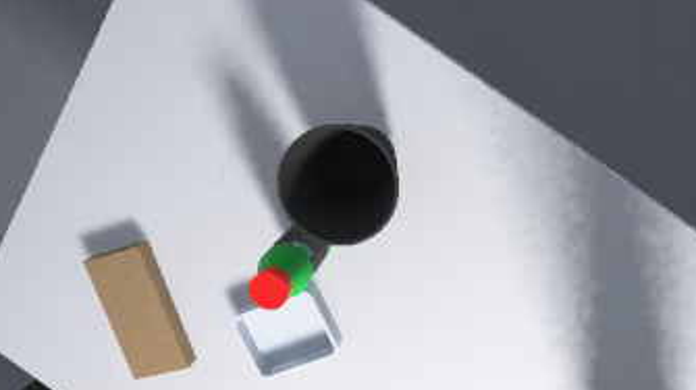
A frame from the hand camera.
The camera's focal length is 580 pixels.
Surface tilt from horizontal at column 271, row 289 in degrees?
1
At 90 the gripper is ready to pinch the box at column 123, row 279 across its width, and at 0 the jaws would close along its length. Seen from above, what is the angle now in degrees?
71
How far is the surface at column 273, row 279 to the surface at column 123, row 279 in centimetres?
22.3
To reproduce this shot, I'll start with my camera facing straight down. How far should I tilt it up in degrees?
17
